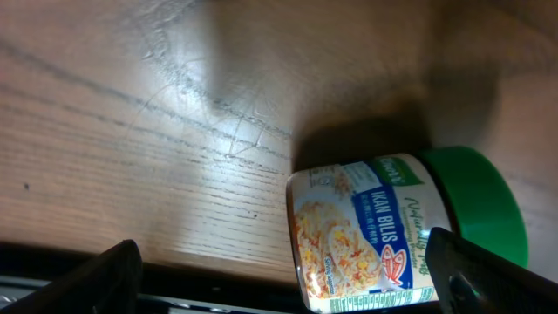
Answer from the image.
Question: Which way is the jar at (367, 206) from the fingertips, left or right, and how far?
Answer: It comes to 3.6 cm to the right.

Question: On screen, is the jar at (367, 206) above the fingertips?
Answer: Yes.

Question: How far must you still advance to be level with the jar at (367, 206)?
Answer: 2.1 cm forward.

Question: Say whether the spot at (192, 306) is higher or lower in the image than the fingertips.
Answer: In the image, the spot at (192, 306) appears lower than the fingertips.

